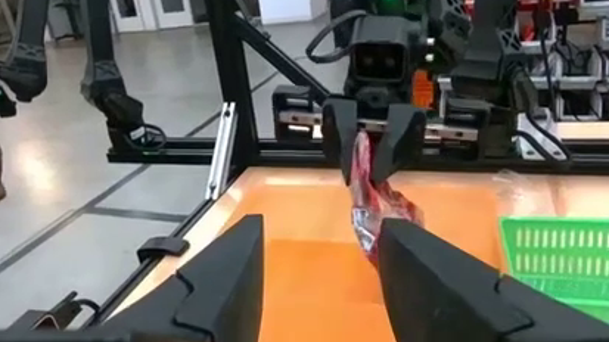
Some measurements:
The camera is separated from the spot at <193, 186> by 2671 millimeters.
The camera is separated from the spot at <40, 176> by 3063 millimeters.
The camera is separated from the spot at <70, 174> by 3030 millimeters.
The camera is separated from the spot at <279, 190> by 547 millimeters.
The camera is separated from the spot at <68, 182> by 2911 millimeters.
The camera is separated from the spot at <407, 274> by 89 millimeters.
